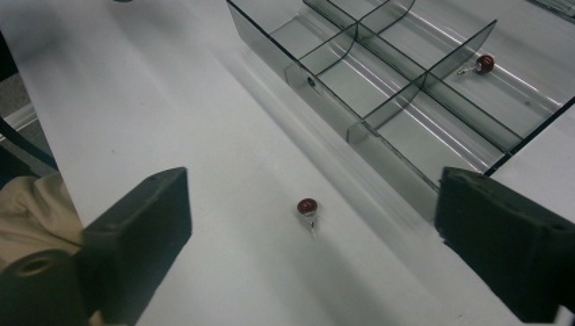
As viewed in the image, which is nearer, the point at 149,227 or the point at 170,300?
the point at 149,227

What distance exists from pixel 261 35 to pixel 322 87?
56 mm

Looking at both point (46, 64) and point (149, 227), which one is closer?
point (149, 227)

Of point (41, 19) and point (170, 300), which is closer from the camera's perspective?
point (170, 300)

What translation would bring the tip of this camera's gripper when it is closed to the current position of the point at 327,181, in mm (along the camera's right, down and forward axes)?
(15, 5, 65)

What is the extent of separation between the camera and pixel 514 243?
0.066 m

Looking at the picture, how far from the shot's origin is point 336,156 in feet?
0.601

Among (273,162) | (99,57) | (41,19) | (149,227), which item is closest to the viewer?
(149,227)

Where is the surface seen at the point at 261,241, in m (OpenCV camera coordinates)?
(-0.015, 0.045, 0.168)

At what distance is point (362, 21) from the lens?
0.684ft

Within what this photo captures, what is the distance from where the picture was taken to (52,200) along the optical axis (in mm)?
255

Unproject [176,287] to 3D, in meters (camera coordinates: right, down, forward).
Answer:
(-0.061, 0.070, 0.163)

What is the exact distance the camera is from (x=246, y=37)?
20.9 centimetres

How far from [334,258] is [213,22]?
0.215m

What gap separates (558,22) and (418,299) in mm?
211

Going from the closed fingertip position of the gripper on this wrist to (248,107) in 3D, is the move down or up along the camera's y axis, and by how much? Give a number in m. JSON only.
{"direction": "up", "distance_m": 0.045}

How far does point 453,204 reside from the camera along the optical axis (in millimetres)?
85

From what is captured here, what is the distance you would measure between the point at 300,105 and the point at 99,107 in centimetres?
15.8

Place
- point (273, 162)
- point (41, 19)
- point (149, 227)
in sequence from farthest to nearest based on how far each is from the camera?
1. point (41, 19)
2. point (273, 162)
3. point (149, 227)

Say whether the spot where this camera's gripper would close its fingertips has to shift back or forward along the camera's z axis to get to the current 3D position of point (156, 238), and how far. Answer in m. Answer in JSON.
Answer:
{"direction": "back", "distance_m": 0.040}

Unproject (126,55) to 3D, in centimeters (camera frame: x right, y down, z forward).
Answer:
(-13.7, -9.2, 25.0)

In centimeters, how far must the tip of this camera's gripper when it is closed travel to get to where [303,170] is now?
7.0

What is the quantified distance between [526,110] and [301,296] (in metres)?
0.173

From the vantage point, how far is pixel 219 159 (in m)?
0.194

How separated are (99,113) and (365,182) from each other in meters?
0.204

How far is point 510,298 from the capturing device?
0.219 ft

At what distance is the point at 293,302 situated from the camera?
0.499 ft
